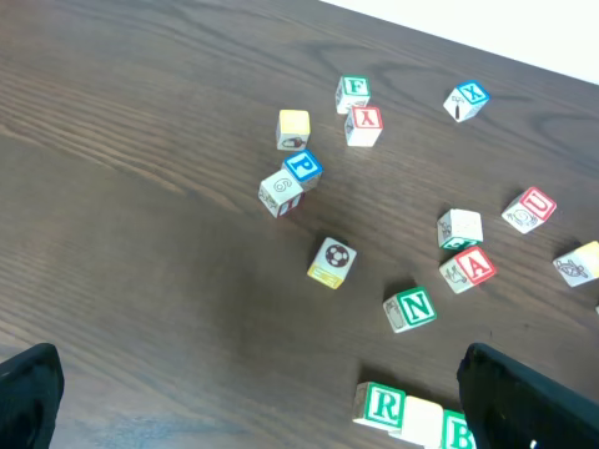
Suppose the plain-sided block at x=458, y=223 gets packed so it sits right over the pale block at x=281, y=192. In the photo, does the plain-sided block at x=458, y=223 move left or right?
left

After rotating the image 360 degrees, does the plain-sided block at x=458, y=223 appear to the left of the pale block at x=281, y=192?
no

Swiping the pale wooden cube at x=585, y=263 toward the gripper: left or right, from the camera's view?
left

